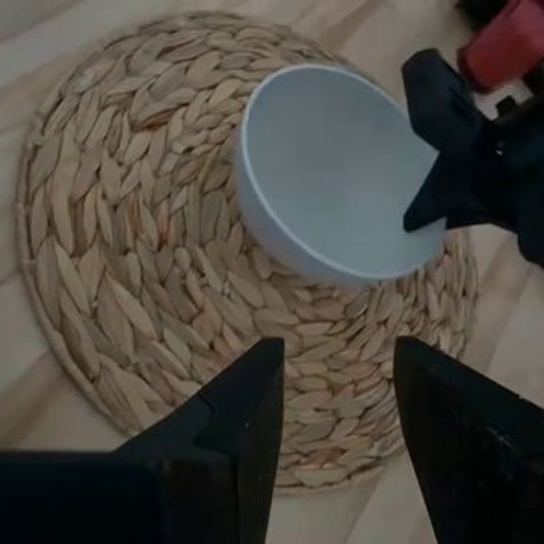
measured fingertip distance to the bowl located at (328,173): 26.7 cm.
